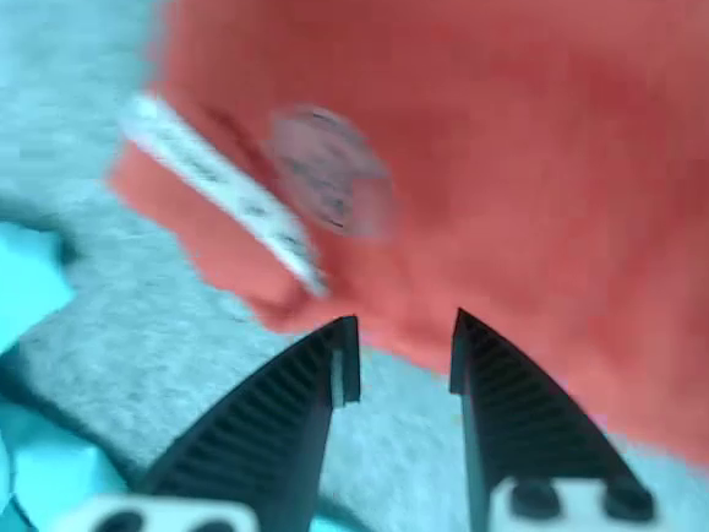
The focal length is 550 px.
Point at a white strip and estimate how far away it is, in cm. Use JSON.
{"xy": [227, 195], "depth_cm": 17.0}
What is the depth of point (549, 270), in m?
0.17
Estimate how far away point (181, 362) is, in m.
0.20
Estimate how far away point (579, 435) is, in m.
0.09
